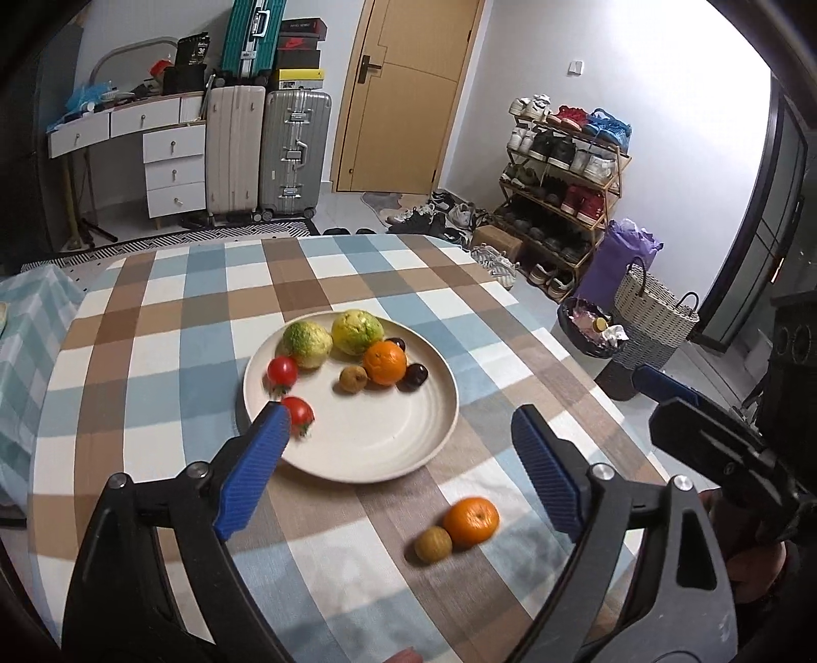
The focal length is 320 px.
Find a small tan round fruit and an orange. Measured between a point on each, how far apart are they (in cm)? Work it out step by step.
Small tan round fruit: pixel (432, 546), depth ≈ 17.6 cm
Orange: pixel (384, 360), depth ≈ 29.2 cm
Difference across the image ≈ 12.6 cm
Depth difference = 29.2 − 17.6 = 11.6 cm
Distance = √(difference across the image² + depth difference²) = √(12.6² + 11.6²) = 17.1 cm
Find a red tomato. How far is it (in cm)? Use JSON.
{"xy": [302, 415], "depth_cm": 24.0}
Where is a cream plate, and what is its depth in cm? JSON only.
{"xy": [378, 433], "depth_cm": 26.9}
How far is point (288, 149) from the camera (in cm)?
138.8
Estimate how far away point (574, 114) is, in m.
1.192
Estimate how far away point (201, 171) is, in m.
1.245
